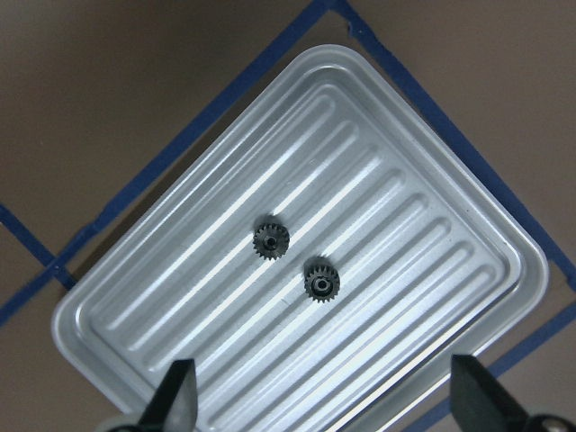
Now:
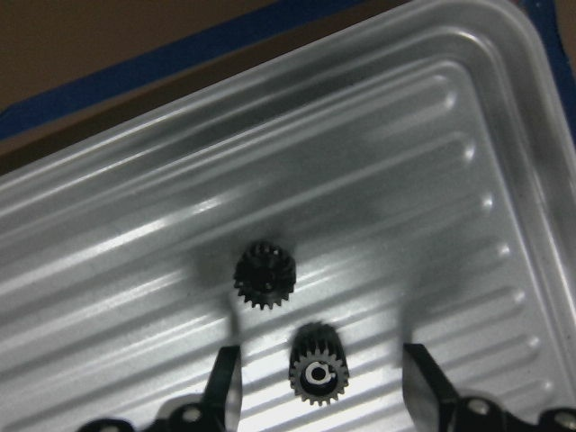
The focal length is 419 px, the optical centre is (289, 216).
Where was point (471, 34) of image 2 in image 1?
[328, 65]
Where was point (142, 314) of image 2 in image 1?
[215, 288]
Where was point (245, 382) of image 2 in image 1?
[286, 306]
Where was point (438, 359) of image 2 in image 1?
[391, 252]
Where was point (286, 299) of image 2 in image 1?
[286, 249]
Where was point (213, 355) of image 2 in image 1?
[262, 297]
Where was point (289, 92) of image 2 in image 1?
[244, 137]
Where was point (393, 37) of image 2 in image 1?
[286, 86]
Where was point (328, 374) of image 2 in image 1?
[328, 283]
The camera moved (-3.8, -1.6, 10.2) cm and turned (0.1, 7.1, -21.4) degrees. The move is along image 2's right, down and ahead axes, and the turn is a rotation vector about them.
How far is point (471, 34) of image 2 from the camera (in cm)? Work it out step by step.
Match in image 1: (328, 65)
Lens distortion: small
Corrected for the turn = (328, 65) rotated by (-0.1, -7.1, 21.4) degrees = (329, 82)
Parallax in x = 329 - 471 = -142 px
Pixels from centre = 329 - 289 = 40 px
Depth = (focal length · move right - pixels from centre · move ahead) / parallax = (419 · (-3.8) - 40 · 10.2) / (-142) = (-1592.2 - 408) / (-142) = -2000.2 / (-142) = 14.1 cm
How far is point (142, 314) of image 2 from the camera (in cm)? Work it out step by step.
Match in image 1: (215, 288)
Lens distortion: small
Corrected for the turn = (215, 288) rotated by (-0.1, -7.1, 21.4) degrees = (139, 248)
Parallax in y = 248 - 314 = -66 px
Pixels from centre = 248 - 216 = 32 px
Depth = (focal length · move down - pixels from centre · move ahead) / parallax = (419 · (-1.6) - 32 · 10.2) / (-66) = (-670.4 - 326.4) / (-66) = -996.8 / (-66) = 15.1 cm
